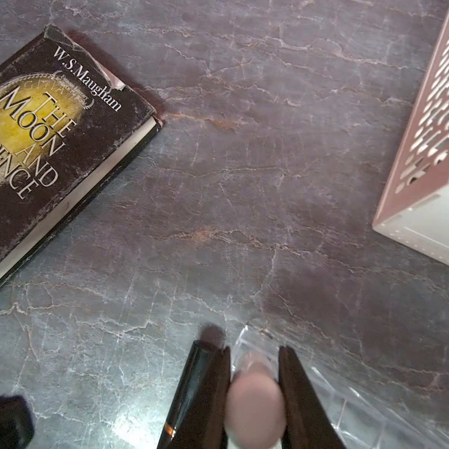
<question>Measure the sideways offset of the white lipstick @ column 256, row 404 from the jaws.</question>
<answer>right: 0.001 metres</answer>
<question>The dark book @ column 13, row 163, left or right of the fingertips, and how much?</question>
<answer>left: 0.195 metres</answer>
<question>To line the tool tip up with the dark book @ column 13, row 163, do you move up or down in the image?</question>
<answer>up</answer>
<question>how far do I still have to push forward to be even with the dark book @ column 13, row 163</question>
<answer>around 0.138 metres</answer>
